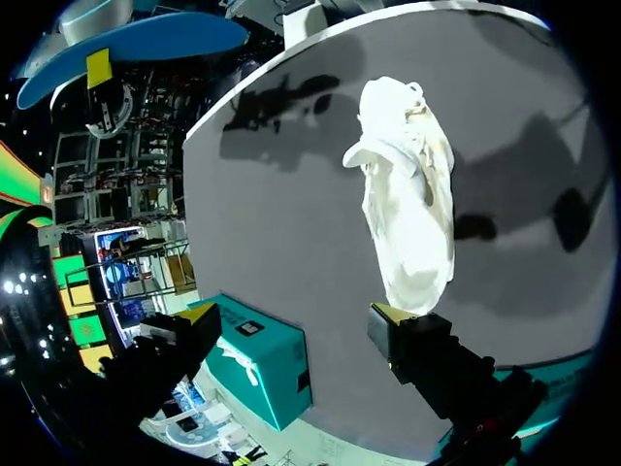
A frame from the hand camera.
- How far into the scene is the spot at (x=300, y=190), counting from the camera? (Unit: m) Just the number.
= 0.369
- What's the camera depth reading for the spot at (x=313, y=108)? (Unit: m) Just the number.
= 0.324
- Find the distance between the spot at (x=301, y=398) and the spot at (x=437, y=81). (Unit: m) Just the number.
= 0.715
